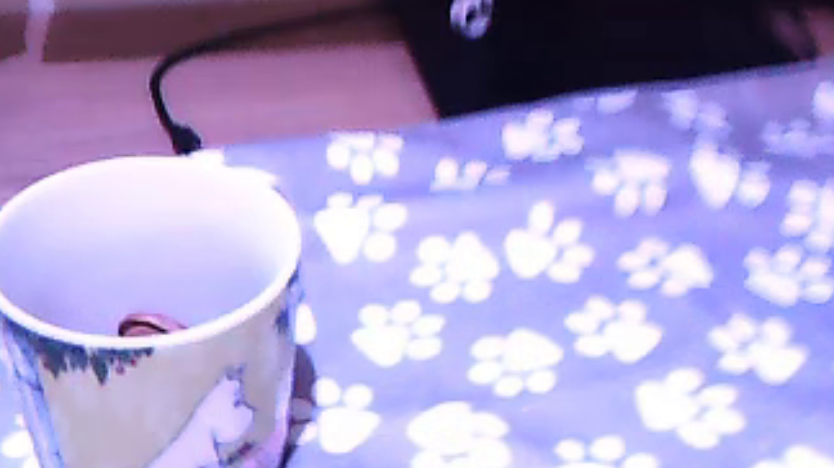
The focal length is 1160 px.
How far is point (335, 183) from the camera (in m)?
0.442
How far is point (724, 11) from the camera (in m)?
0.592
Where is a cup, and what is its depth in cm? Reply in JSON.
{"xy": [160, 428], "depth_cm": 29.3}
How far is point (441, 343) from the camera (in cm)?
39.4
